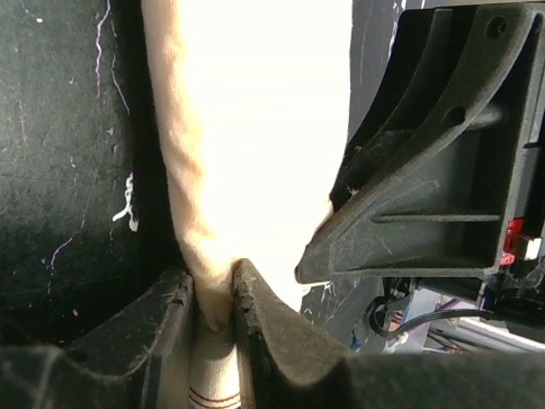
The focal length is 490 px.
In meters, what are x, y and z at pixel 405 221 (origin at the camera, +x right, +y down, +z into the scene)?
(0.050, 0.006, 0.192)

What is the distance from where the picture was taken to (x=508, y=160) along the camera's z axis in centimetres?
18.7

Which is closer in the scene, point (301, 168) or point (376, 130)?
point (301, 168)

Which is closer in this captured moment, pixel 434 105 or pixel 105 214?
pixel 105 214

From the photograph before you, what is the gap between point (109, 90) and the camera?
10.6 centimetres

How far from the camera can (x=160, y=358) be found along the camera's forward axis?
2.79 inches

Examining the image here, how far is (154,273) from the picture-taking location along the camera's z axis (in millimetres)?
138

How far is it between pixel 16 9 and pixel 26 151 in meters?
0.026

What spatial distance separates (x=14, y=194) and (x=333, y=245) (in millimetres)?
119

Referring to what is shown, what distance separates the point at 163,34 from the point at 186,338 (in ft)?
0.229

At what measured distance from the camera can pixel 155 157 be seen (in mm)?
125

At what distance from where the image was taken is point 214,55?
116 millimetres

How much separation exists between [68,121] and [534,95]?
0.158 meters

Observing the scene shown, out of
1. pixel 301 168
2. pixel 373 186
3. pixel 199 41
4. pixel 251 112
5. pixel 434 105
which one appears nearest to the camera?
pixel 199 41

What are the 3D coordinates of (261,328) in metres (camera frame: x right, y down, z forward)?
(-0.002, 0.023, 0.089)

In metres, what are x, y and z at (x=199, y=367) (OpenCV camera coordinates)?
(-0.021, 0.048, 0.141)

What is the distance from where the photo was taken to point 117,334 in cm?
8.3

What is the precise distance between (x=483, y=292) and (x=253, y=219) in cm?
36.1

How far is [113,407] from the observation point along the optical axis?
0.150 feet

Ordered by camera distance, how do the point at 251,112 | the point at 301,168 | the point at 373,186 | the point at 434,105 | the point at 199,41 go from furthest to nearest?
1. the point at 434,105
2. the point at 373,186
3. the point at 301,168
4. the point at 251,112
5. the point at 199,41

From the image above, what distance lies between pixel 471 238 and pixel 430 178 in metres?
0.033

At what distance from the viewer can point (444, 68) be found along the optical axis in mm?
208
